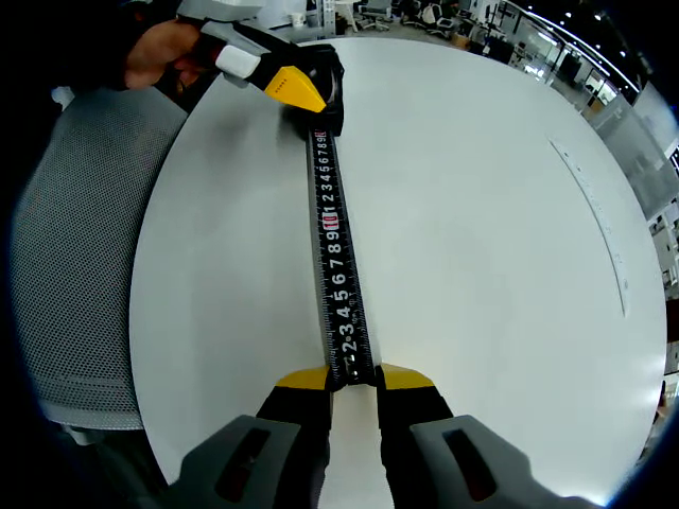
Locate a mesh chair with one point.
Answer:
(80, 244)

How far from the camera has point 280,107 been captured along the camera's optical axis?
0.218 m

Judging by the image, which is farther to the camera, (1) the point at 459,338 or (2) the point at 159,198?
(2) the point at 159,198

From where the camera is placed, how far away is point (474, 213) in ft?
0.535

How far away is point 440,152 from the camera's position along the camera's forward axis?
0.187 m

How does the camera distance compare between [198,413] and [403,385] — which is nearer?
[403,385]

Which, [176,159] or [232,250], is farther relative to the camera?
[176,159]

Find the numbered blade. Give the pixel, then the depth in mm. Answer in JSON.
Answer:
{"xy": [337, 266], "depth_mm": 130}

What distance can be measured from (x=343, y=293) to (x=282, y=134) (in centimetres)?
17.6

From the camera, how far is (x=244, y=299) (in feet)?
0.464

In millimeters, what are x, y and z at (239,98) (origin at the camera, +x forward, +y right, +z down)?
(239, -159, -239)

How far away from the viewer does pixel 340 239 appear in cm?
13.5

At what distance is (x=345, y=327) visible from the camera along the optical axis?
0.120m

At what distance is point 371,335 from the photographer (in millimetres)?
133

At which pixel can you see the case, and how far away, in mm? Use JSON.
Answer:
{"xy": [319, 89], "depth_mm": 144}

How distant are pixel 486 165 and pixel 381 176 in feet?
0.386

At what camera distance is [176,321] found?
0.134m

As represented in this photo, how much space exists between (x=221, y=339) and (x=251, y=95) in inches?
12.37

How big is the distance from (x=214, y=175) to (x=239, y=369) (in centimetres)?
17.6

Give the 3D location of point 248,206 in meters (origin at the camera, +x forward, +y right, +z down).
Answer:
(0.167, -0.080, -0.044)
